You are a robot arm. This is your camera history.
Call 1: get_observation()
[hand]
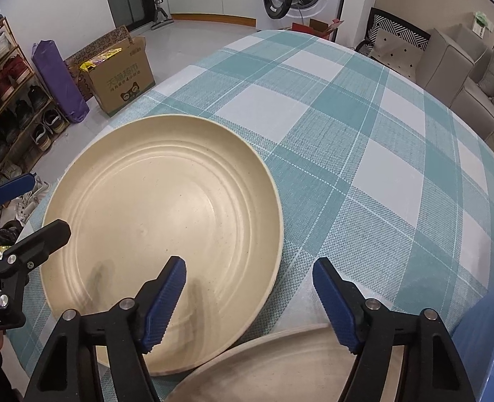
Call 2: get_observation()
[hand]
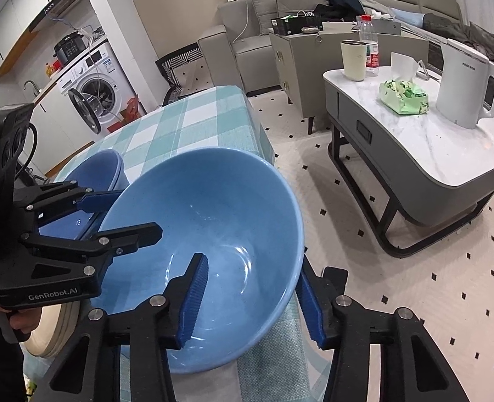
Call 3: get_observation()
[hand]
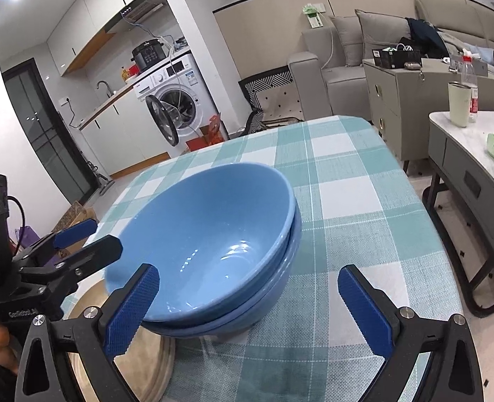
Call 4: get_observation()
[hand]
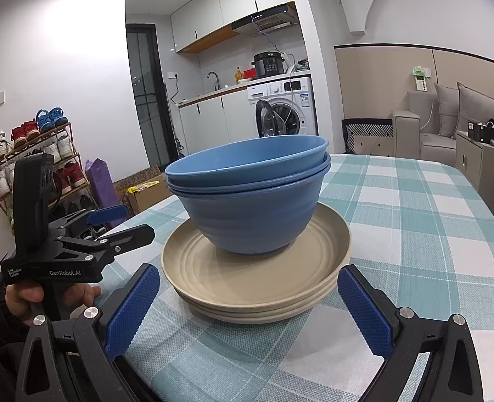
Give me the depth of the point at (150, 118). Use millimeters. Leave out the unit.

2401

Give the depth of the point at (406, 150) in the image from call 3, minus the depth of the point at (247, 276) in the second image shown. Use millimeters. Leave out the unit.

523

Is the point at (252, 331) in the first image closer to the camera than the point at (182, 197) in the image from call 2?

Yes

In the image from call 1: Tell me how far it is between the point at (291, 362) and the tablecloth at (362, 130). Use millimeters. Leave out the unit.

225

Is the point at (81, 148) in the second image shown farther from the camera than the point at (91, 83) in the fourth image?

Yes

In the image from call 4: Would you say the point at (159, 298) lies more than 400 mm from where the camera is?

No

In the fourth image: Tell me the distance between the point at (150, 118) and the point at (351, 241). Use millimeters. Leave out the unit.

2788

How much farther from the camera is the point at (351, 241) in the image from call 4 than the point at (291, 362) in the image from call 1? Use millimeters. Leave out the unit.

79

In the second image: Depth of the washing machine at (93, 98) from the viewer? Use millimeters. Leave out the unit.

1261

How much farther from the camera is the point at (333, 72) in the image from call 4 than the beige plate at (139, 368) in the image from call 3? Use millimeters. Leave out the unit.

1472

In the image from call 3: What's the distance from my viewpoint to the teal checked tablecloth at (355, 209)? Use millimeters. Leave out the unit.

243

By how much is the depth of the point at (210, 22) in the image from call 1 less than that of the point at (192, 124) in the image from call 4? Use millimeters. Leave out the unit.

1092

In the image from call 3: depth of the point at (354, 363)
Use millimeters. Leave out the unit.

121

